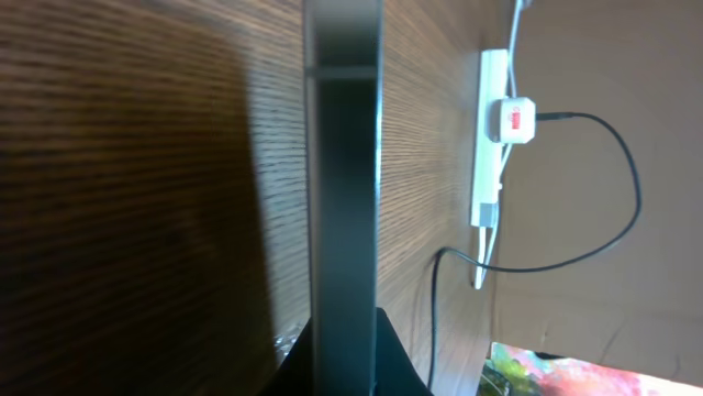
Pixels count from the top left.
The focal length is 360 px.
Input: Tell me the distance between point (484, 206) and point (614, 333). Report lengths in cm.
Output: approximately 57.4 cm
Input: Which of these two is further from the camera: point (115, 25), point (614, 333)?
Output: point (614, 333)
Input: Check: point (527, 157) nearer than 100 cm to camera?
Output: yes
